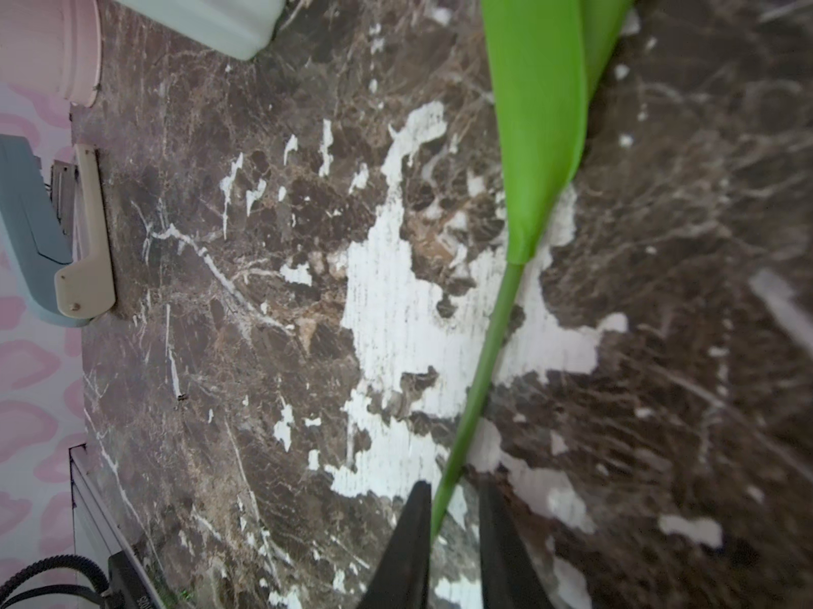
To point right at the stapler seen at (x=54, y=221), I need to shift 33.2 cm left and 2.1 cm up.
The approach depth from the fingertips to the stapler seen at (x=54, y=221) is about 21.6 cm.
